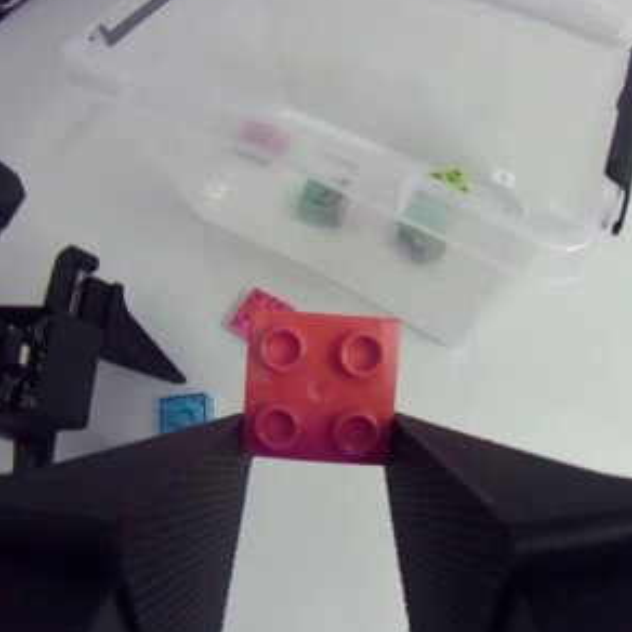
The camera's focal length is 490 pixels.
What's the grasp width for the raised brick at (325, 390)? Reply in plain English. Somewhere near 3.0 cm.
